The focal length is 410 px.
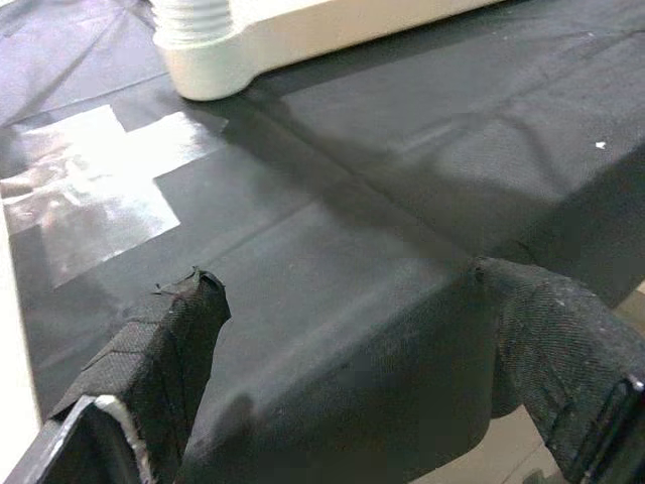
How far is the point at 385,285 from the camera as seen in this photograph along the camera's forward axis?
0.19 metres

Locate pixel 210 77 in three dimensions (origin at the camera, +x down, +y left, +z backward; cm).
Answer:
(-12.6, 8.7, -31.4)

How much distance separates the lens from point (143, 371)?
6.5cm

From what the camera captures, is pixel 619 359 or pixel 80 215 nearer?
pixel 619 359

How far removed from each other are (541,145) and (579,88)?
0.08 metres

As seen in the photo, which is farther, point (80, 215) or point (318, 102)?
point (318, 102)

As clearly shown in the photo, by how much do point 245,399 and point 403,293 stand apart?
8.3 centimetres

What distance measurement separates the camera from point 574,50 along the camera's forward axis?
0.33m

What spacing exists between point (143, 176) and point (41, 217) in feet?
0.21

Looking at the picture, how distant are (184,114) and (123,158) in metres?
0.06

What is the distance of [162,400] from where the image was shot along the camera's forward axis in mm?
70

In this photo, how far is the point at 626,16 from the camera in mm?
366

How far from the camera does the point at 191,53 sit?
0.30 metres

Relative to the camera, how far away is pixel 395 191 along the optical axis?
9.31 inches

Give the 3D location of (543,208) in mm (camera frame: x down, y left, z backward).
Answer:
(-18, -118, -219)

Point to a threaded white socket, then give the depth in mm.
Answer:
(197, 45), 294 mm

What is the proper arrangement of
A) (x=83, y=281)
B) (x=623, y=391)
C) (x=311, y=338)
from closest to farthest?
(x=623, y=391)
(x=311, y=338)
(x=83, y=281)

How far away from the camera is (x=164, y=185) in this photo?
26.1 centimetres
